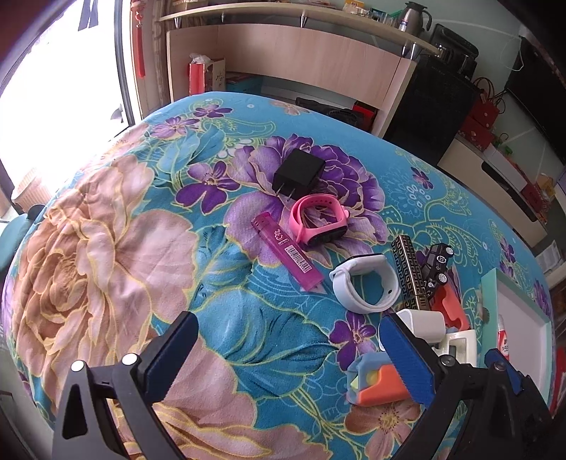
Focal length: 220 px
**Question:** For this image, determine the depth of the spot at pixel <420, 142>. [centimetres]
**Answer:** 95.9 centimetres

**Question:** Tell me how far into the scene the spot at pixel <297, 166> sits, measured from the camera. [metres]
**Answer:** 0.214 metres

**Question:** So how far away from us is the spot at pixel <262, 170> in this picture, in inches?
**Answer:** 9.4 inches

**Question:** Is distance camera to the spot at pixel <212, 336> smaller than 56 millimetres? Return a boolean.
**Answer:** false

